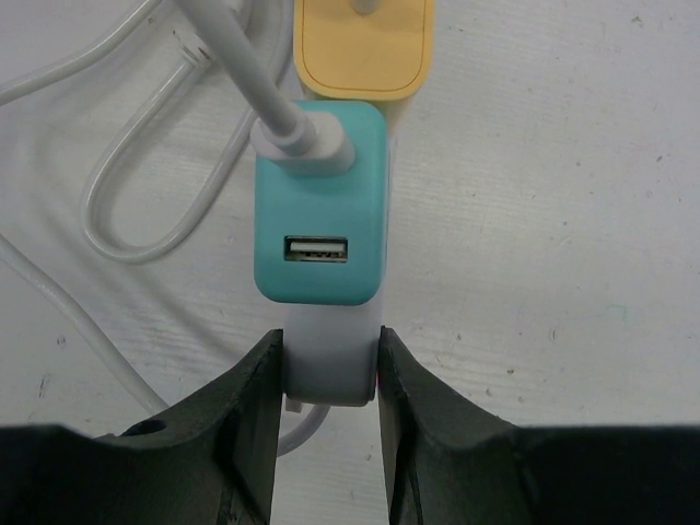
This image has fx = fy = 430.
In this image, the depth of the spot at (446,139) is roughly 20.8 centimetres.
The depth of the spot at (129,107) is 19.4 centimetres.
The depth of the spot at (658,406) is 22.5 centimetres.
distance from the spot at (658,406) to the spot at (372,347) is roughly 18.9 centimetres
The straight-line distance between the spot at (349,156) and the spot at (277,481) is 17.6 centimetres.
